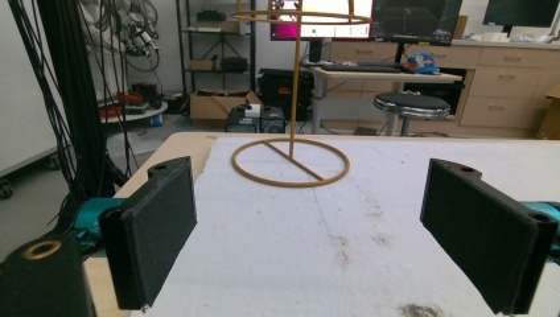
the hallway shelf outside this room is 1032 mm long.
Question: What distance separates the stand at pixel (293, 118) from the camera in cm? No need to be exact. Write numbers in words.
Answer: thirty-nine centimetres

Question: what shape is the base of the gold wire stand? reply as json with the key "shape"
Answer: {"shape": "circle"}

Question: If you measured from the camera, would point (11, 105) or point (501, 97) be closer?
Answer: point (11, 105)

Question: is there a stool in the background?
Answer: yes, there's a stool with a black seat behind the table.

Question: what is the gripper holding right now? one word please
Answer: nothing

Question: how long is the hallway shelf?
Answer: 1032 mm long

